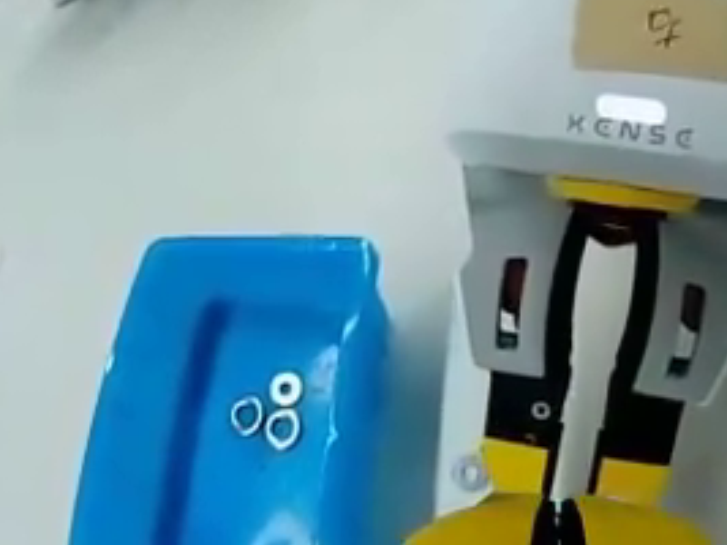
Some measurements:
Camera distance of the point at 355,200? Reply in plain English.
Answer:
The camera is separated from the point at 355,200 by 12.7 inches.
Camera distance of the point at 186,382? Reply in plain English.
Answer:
The camera is separated from the point at 186,382 by 11.1 inches.
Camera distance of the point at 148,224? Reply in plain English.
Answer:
The camera is separated from the point at 148,224 by 14.2 inches.
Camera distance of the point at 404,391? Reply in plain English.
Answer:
The camera is separated from the point at 404,391 by 10.1 inches.
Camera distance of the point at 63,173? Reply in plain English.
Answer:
The camera is separated from the point at 63,173 by 16.7 inches.
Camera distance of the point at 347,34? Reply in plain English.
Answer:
The camera is separated from the point at 347,34 by 16.5 inches.
